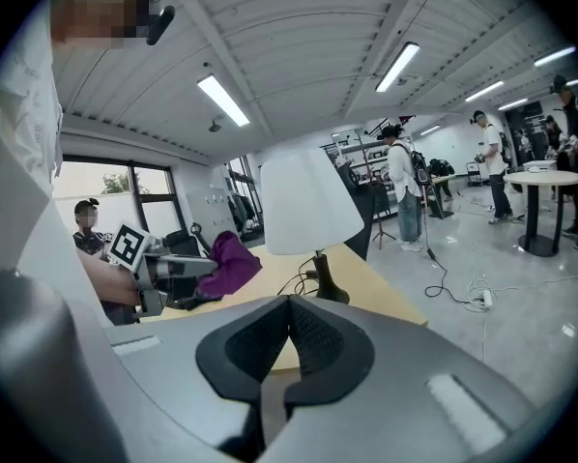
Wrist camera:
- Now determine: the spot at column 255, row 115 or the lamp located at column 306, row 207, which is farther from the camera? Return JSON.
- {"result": "spot at column 255, row 115"}
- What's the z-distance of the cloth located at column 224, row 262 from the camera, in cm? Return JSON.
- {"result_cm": 23.9}
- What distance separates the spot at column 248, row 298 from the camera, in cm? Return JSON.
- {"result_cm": 49.0}
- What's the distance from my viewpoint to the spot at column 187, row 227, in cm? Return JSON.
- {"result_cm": 272.5}
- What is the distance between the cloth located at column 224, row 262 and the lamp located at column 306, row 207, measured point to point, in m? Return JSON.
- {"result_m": 0.167}
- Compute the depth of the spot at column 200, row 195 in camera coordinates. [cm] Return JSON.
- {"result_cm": 272.6}
